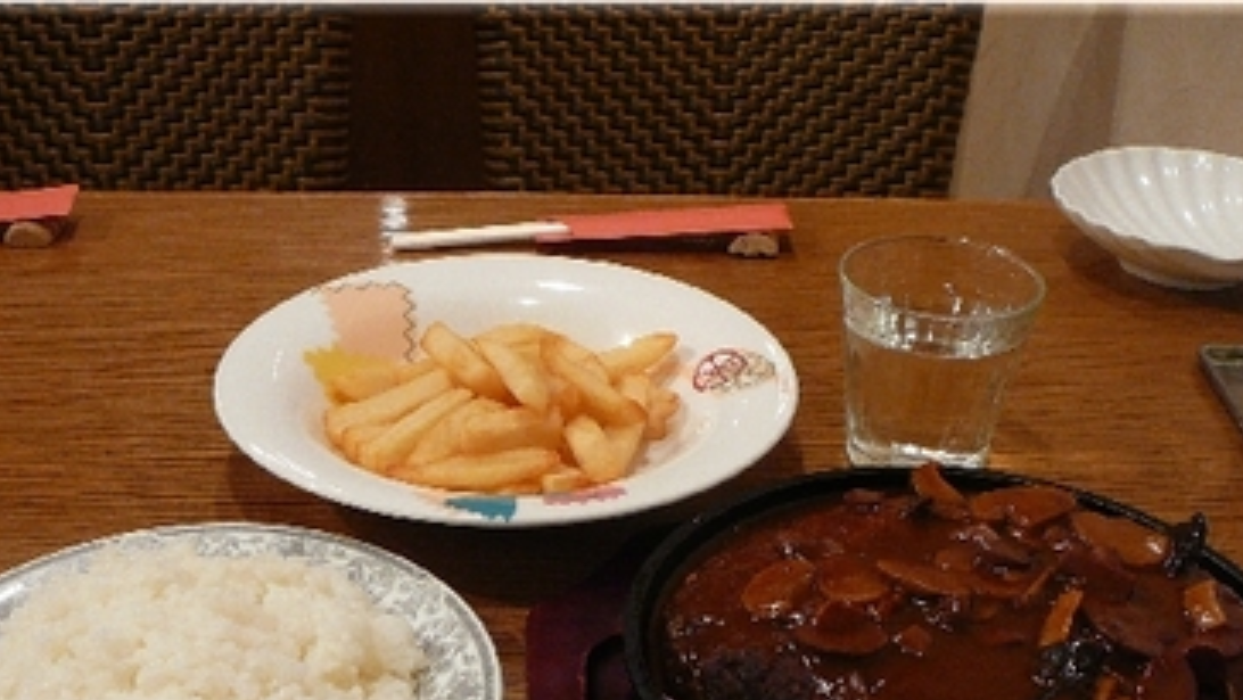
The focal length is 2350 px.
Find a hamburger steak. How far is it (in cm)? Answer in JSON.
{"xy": [978, 657], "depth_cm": 76.3}
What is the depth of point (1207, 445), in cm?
101.5
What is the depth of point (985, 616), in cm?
77.7
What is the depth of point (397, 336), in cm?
105.9
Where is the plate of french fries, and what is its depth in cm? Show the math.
Position in the image: (503, 387)
Edge pixels: (216, 387), (797, 394)
Apparent span = √((797 − 216)² + (394 − 387)²) = 581 px
Real span ≈ 24.1 cm
Depth = focal length × real span / apparent span = 2350 × 24.1 / 581 = 97.5 cm
